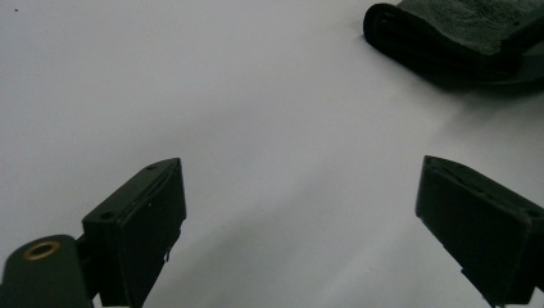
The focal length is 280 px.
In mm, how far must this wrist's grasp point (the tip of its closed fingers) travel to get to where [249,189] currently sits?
43

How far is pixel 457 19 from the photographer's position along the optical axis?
224 millimetres

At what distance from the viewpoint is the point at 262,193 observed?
148 millimetres

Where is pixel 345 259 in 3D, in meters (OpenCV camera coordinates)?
(0.035, 0.050, 0.132)

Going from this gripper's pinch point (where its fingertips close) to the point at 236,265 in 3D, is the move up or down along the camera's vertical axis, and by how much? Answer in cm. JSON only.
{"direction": "down", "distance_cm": 4.3}

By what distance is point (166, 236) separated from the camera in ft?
0.26

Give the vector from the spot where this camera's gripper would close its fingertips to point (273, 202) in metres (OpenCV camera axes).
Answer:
(-0.009, 0.018, 0.032)

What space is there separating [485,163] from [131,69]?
9.58 inches

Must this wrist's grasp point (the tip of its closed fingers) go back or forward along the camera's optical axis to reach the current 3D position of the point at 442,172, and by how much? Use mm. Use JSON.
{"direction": "back", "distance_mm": 32}

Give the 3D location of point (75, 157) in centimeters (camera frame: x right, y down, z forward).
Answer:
(-10.7, 0.2, 14.9)

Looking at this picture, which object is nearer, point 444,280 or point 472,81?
point 444,280

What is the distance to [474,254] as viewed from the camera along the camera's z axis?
2.79 inches

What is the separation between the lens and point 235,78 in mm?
198

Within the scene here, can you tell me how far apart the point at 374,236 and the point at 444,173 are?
0.230ft

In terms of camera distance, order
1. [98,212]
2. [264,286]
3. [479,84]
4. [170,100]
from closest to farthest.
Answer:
1. [98,212]
2. [264,286]
3. [170,100]
4. [479,84]

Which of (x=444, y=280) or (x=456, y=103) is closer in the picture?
(x=444, y=280)

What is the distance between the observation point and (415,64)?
0.23 meters

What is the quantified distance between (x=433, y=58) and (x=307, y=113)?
11.7cm

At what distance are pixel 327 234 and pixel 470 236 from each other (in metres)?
0.07

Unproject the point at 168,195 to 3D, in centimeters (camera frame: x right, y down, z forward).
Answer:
(-3.1, 1.2, 8.2)

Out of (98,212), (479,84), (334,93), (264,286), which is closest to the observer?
(98,212)

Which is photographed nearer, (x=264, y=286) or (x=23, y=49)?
(x=264, y=286)

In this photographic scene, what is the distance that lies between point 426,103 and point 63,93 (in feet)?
0.81

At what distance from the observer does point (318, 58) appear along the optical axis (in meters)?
0.22

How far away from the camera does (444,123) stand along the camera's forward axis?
0.19 meters

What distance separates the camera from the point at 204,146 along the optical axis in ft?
0.53

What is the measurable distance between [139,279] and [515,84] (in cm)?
29.8
